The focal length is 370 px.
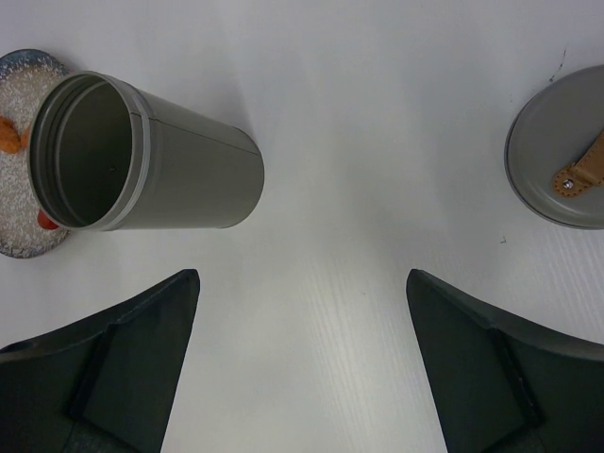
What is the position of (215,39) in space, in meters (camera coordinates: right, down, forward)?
(-0.093, -0.197, 0.378)

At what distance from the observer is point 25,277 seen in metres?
0.512

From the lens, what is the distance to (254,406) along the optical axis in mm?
368

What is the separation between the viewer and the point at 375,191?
31.7 centimetres

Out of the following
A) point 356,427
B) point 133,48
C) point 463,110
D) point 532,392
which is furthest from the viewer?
point 133,48

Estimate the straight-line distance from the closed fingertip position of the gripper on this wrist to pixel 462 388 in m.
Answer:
0.071

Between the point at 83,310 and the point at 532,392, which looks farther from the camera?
the point at 83,310

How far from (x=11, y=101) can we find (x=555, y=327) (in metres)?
0.678

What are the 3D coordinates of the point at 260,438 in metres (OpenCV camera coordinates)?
(-0.046, 0.207, 0.366)

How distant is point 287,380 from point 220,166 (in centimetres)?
21.0

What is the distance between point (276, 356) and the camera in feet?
1.172

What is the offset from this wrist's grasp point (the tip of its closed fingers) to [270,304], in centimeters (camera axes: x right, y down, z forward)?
(-3.3, 5.2, 21.0)

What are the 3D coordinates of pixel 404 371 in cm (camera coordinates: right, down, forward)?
(8.3, 11.9, 31.0)

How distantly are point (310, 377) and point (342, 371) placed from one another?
3.2cm

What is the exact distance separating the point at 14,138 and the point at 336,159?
44.8cm

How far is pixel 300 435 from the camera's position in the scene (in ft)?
1.144

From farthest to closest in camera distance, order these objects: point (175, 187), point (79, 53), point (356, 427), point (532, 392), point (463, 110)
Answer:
point (79, 53) > point (356, 427) > point (463, 110) > point (175, 187) > point (532, 392)

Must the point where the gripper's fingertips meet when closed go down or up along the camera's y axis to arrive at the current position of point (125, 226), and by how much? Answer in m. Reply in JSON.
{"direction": "up", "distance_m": 0.022}

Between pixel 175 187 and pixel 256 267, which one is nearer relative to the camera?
pixel 175 187

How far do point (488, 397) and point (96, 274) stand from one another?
18.74 inches

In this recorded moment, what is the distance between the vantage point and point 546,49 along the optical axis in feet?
0.873

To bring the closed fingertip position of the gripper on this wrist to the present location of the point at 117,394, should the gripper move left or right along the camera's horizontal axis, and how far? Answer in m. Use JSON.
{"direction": "left", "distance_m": 0.043}

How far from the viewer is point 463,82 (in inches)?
11.35

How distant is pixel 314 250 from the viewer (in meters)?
0.340

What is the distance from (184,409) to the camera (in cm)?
40.3

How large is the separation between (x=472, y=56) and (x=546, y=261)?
0.167 meters

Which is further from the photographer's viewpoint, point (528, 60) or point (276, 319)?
point (276, 319)
